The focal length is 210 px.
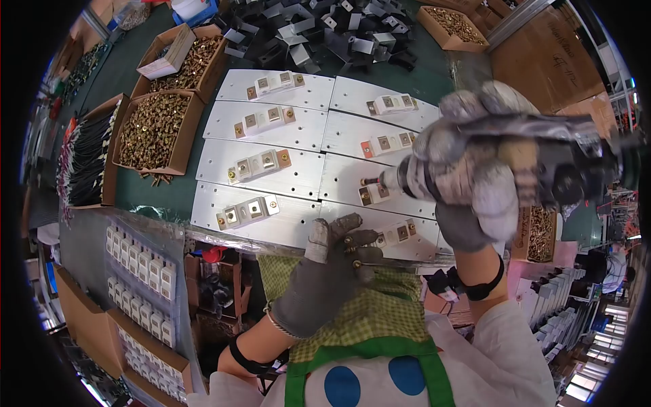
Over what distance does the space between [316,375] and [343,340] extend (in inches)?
2.62

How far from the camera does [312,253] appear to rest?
0.191m

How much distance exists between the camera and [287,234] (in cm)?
27.4

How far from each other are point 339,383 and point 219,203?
27.2 cm

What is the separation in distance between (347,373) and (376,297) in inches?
5.31

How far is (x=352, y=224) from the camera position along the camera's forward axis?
0.247m

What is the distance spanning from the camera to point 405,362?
0.165 m

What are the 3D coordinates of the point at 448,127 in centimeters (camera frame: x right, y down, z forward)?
(6.0, -4.1, 9.6)

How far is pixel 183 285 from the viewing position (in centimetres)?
28.2

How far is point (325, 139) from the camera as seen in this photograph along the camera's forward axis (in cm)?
28.8

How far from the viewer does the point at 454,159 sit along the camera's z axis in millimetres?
95

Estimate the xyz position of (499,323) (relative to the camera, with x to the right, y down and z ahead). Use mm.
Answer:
(208, 155, 172)

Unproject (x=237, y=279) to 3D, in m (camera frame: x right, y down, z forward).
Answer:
(-0.375, 0.285, 0.680)

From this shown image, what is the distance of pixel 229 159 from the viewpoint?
0.271 metres

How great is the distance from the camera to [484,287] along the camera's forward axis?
0.210 meters
